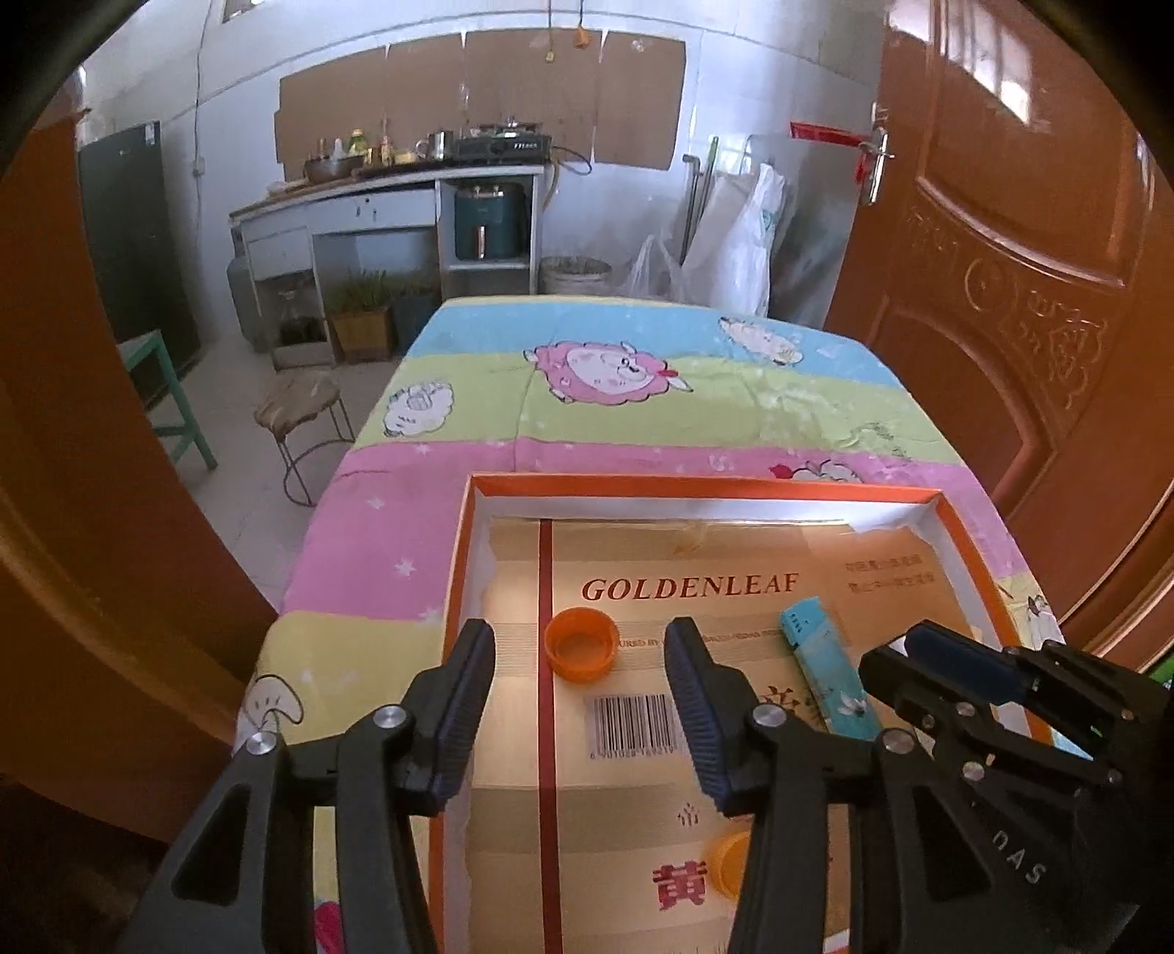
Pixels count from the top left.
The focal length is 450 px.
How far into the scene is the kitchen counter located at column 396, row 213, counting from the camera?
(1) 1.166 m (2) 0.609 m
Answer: 1
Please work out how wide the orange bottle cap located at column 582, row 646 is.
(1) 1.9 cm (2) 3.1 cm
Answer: 2
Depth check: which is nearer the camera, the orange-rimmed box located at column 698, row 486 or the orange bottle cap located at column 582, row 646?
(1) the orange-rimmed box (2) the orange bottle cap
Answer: 2
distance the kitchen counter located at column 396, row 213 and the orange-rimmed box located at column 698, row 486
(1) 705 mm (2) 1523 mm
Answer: 2
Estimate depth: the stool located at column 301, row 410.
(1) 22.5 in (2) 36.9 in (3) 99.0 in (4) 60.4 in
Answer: 2
